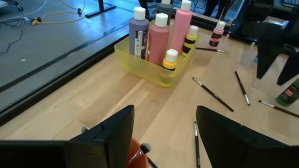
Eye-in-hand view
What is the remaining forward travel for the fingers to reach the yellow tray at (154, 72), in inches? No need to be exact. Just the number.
11
